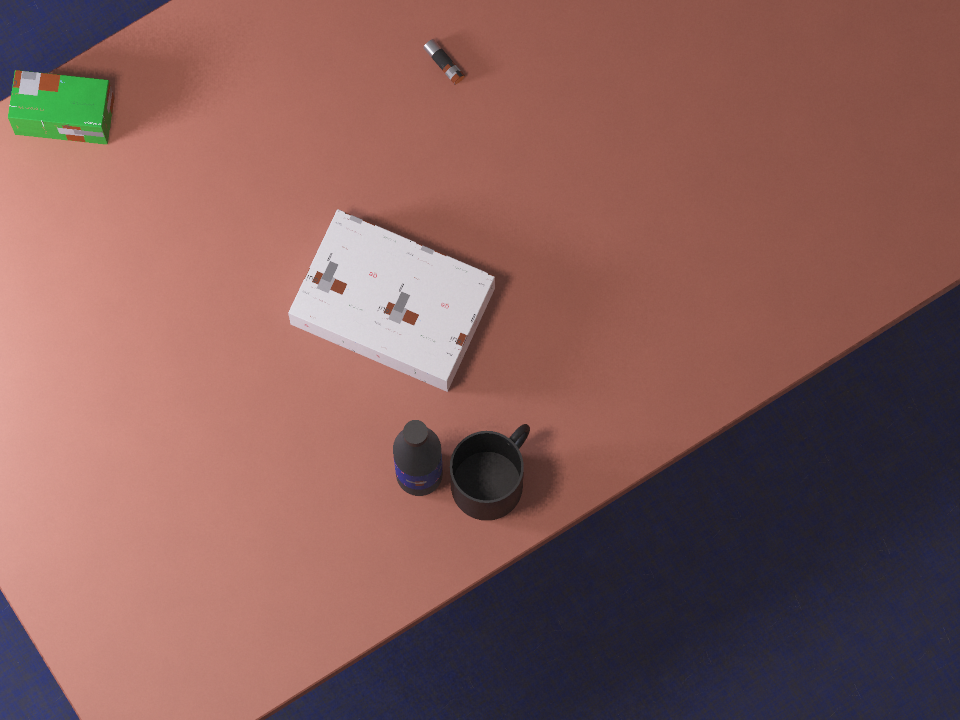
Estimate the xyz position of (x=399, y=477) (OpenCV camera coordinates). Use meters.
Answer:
(-0.101, 0.148, 4.405)

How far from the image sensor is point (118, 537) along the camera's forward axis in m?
4.447

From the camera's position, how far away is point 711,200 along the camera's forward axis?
14.941 ft

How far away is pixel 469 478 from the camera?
14.631ft

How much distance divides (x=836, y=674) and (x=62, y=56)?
1.560 metres

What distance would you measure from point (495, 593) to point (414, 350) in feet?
3.229

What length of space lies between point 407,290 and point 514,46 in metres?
0.379

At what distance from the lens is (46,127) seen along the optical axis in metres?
4.533

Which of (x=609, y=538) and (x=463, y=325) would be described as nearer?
(x=463, y=325)

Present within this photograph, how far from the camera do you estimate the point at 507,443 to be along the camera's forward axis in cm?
438.1

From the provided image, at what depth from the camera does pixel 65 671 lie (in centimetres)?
440.4

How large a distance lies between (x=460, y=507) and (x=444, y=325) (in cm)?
23.2

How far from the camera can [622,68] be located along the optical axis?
181.08 inches

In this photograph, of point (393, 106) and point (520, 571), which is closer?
point (393, 106)

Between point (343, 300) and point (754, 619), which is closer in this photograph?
point (343, 300)

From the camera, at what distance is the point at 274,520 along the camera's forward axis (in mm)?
4451

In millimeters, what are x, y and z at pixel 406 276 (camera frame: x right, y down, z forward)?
(-94, -106, 4470)
